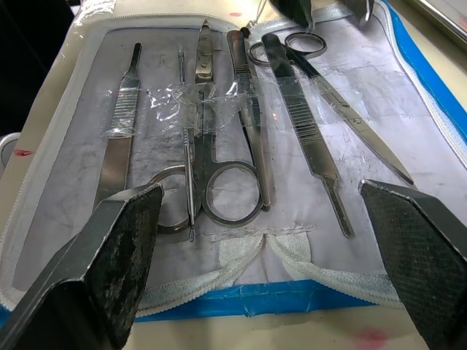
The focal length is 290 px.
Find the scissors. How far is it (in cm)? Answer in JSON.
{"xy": [206, 168], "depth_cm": 10.7}
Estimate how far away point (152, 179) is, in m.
0.11
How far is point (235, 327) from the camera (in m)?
0.08
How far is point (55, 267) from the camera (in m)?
0.06
